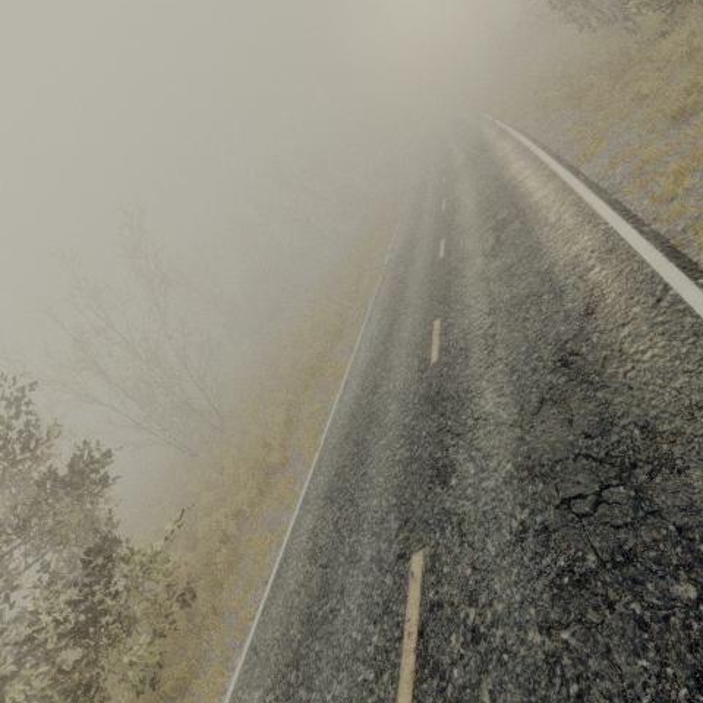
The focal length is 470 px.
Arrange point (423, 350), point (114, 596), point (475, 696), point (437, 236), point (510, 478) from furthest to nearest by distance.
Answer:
1. point (437, 236)
2. point (423, 350)
3. point (114, 596)
4. point (510, 478)
5. point (475, 696)

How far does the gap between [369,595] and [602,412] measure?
328 cm

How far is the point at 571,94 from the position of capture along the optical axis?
48.8ft

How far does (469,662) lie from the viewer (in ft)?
13.7

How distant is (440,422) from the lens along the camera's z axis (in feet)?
23.8

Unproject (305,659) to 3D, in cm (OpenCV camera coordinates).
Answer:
(-58, 366, 584)

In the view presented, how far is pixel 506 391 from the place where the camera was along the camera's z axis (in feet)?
21.4

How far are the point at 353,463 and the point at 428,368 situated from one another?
223cm

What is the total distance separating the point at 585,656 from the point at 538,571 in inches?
30.0

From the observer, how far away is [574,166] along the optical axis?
37.3 feet

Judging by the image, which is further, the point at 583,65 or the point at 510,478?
the point at 583,65

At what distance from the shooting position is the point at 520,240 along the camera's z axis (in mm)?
10101

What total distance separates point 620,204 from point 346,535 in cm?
702

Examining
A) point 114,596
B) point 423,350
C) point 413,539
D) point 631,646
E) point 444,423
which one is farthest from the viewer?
point 423,350

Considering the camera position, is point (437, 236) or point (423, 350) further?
point (437, 236)

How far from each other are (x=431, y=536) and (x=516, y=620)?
61.0 inches

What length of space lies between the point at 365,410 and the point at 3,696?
751 cm

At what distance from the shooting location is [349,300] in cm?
2183

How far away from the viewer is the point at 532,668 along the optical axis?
3.76 metres

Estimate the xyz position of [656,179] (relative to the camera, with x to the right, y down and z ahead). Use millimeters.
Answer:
(4776, -2748, 7757)

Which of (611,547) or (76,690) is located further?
(76,690)

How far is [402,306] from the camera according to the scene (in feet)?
44.5

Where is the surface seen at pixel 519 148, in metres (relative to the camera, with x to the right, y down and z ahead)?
(5.81, -7.16, 16.64)
